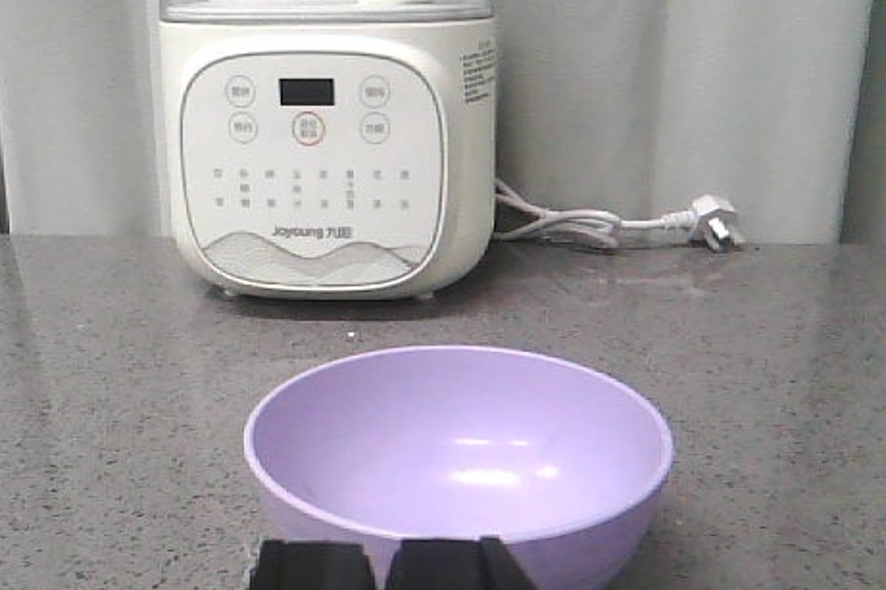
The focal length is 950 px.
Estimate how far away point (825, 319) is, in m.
0.547
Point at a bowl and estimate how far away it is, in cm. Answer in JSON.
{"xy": [467, 442], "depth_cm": 35.5}
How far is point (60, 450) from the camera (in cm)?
41.8
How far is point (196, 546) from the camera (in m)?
0.345
